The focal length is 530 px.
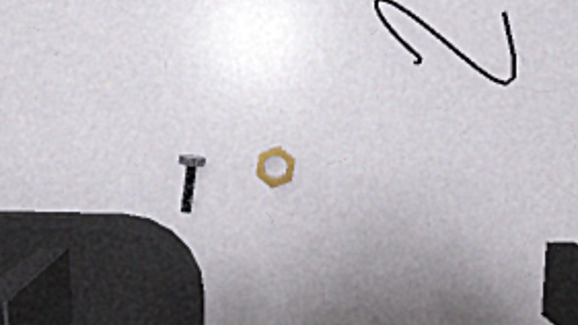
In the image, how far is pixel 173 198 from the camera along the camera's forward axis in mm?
385

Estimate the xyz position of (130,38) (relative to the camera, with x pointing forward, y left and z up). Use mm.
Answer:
(369, 113, 88)

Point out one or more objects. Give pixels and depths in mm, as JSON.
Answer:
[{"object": "bolt", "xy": [190, 177], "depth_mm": 371}, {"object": "nut", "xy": [276, 179], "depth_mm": 371}]

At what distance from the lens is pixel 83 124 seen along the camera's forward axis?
377mm

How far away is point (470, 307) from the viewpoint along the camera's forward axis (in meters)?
0.399

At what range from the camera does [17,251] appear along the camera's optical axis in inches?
15.18

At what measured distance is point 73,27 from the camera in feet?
1.207

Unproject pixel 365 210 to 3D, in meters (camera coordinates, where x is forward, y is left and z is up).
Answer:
(0.389, -0.053, -0.035)

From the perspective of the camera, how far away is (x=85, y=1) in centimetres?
36.5

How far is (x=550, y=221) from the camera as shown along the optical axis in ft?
1.285

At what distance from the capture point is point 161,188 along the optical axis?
0.384 m
